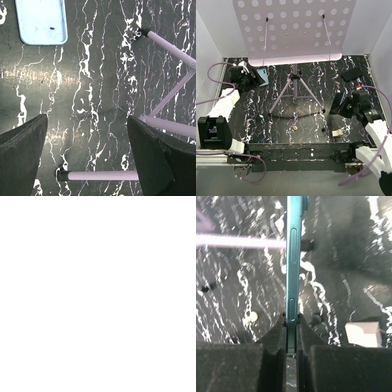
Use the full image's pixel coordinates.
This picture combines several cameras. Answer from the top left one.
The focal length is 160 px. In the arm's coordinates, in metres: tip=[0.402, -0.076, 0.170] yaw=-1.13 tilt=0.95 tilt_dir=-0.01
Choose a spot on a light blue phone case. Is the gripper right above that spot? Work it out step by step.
Light blue phone case: at (40, 22)
Going straight down, the gripper lands at: (42, 105)
Offset right in the picture ≈ -0.005 m
Offset up in the picture ≈ 0.135 m
Picture right, in the arm's axes = (cos(yaw), sin(yaw)) = (cos(-1.13), sin(-1.13)) = (0.427, -0.904)
Picture up, in the arm's axes = (-sin(yaw), cos(yaw)) = (0.904, 0.427)
Move = offset right · picture right + offset up · picture up = -0.005 · (0.427, -0.904) + 0.135 · (0.904, 0.427) = (0.120, 0.062) m
New position = tip + move = (0.402, -0.076) + (0.120, 0.062) = (0.522, -0.014) m
Distance to move = √(0.120² + 0.062²) = 0.135 m
Lined up (within 0.02 m)? 0.135 ≥ 0.02, so no
